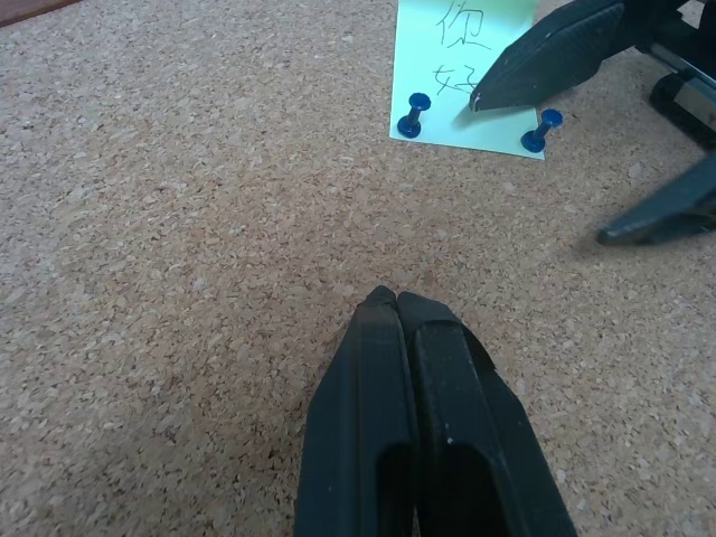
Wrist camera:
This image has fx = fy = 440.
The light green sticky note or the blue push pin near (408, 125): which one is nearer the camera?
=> The blue push pin.
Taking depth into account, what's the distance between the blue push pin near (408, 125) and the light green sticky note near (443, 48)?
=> Around 5.1cm.
